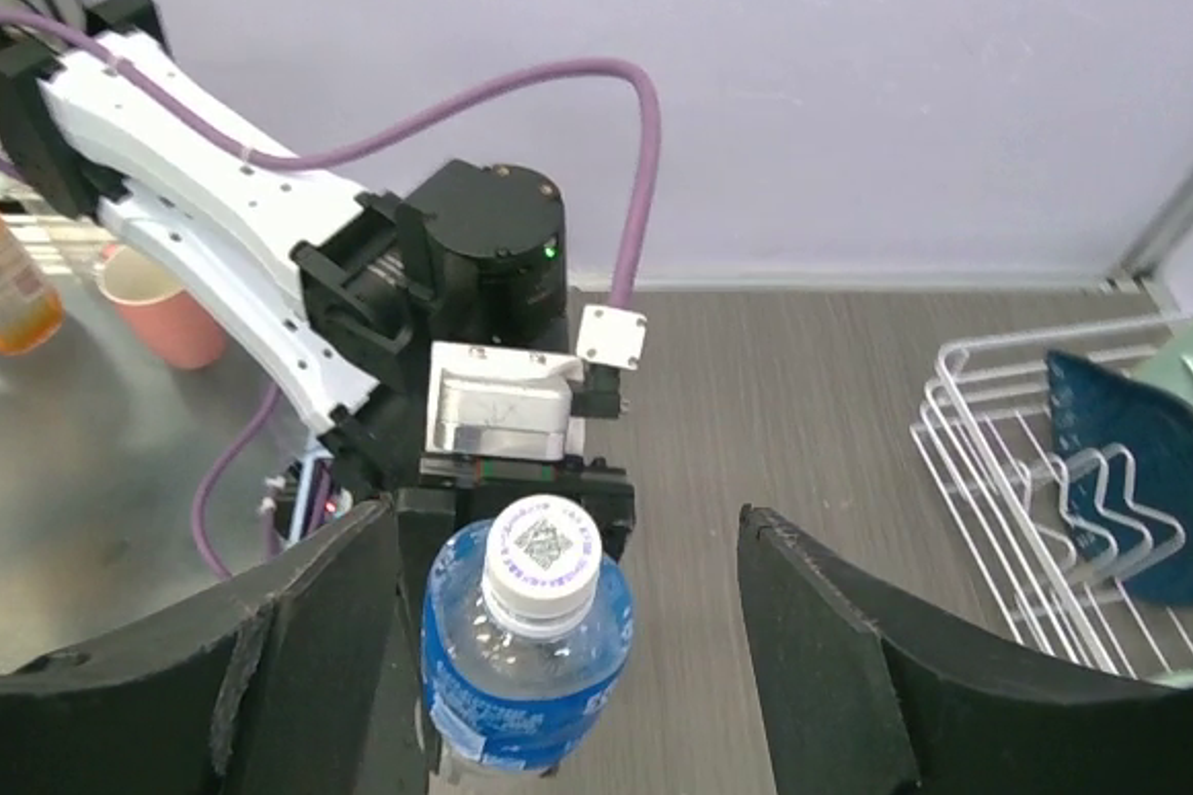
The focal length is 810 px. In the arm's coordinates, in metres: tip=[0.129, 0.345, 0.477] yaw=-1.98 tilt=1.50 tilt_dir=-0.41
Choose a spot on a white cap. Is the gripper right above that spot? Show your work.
White cap: pixel (545, 543)
Going straight down, the gripper lands at: (553, 675)
Error right in the picture: about -0.003 m
Error up in the picture: about 0.022 m
Picture right, in the arm's axes = (cos(yaw), sin(yaw)) = (cos(-1.98), sin(-1.98)) = (-0.398, -0.917)
Picture up, in the arm's axes = (-sin(yaw), cos(yaw)) = (0.917, -0.398)
Move = error right * picture right + error up * picture up = -0.003 * (-0.398, -0.917) + 0.022 * (0.917, -0.398) = (0.021, -0.006) m
Target = tip + move = (0.129, 0.345) + (0.021, -0.006) = (0.150, 0.339) m
Distance to move = sqrt(0.021^2 + (-0.006)^2) = 0.022 m
Lined up (within 0.02 m)? 0.022 >= 0.02, so no
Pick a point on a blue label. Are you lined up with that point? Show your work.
Blue label: pixel (508, 734)
Going straight down, the gripper lands at: (553, 675)
Error right in the picture: about -0.013 m
Error up in the picture: about -0.009 m
Picture right, in the arm's axes = (cos(yaw), sin(yaw)) = (cos(-1.98), sin(-1.98)) = (-0.398, -0.917)
Picture up, in the arm's axes = (-sin(yaw), cos(yaw)) = (0.917, -0.398)
Move = error right * picture right + error up * picture up = -0.013 * (-0.398, -0.917) + (-0.009) * (0.917, -0.398) = (-0.003, 0.016) m
Target = tip + move = (0.129, 0.345) + (-0.003, 0.016) = (0.126, 0.361) m
Distance to move = sqrt((-0.003)^2 + 0.016^2) = 0.016 m
Lined up (within 0.02 m)? 0.016 < 0.02, so yes
